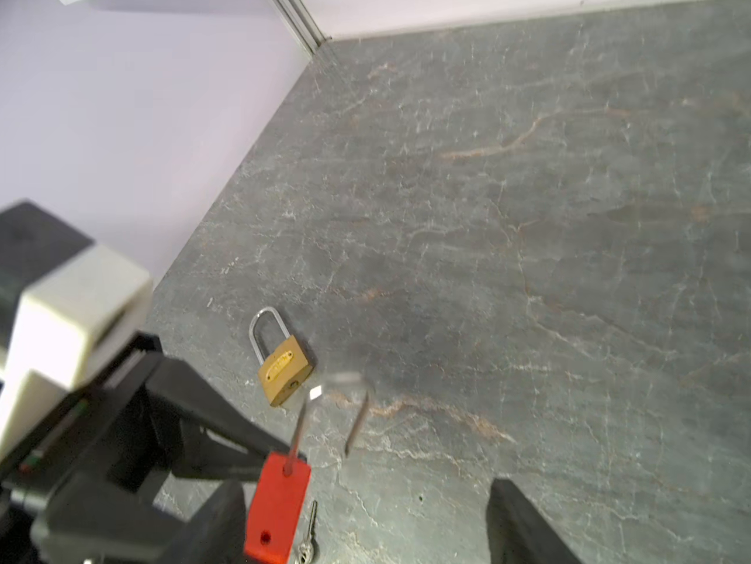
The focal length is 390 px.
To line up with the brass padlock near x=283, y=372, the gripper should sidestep left.
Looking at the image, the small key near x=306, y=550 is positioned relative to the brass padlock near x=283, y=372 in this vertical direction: down.
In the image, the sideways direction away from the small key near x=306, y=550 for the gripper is right.
